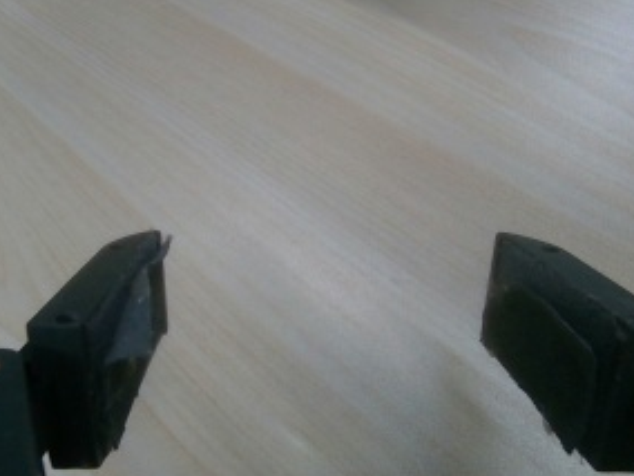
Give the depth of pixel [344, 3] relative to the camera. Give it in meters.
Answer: 0.206 meters
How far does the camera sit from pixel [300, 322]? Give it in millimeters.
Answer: 138 millimeters
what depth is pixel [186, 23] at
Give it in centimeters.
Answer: 20.9 centimeters
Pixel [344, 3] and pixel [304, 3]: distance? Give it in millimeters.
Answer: 17 millimeters
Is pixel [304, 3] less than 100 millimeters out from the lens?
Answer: no
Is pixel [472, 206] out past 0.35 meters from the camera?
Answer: no
